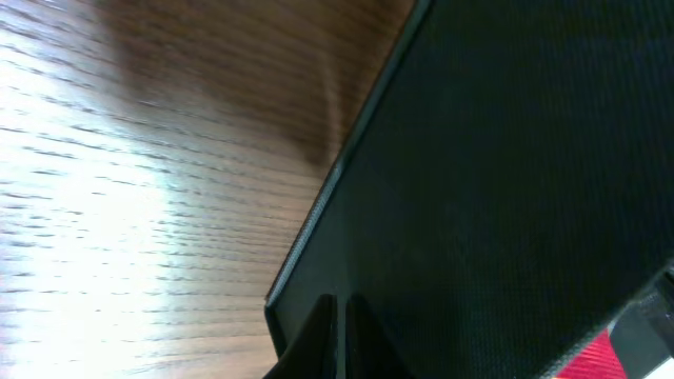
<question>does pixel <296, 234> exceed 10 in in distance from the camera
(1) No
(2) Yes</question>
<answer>1</answer>
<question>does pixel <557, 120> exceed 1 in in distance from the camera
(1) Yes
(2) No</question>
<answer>1</answer>
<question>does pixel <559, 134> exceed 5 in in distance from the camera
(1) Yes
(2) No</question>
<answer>2</answer>
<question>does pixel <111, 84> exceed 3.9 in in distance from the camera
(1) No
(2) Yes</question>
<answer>1</answer>
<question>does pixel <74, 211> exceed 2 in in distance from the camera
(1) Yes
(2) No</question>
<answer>1</answer>
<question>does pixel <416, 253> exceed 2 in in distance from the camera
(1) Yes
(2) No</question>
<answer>1</answer>
